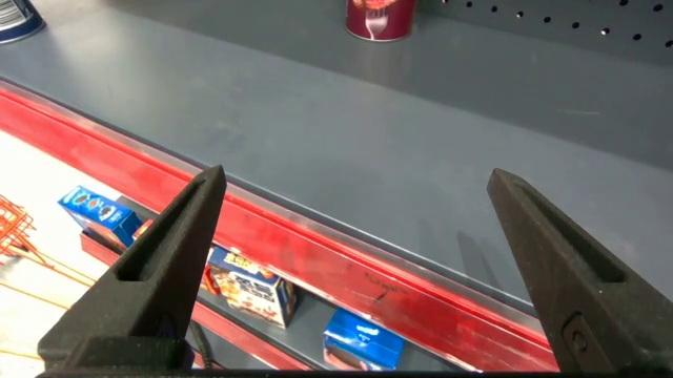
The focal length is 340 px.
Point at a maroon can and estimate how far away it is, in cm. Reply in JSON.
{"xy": [381, 16], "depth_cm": 29.8}
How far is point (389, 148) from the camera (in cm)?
22.4
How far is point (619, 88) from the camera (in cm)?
27.1
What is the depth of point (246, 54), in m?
0.287
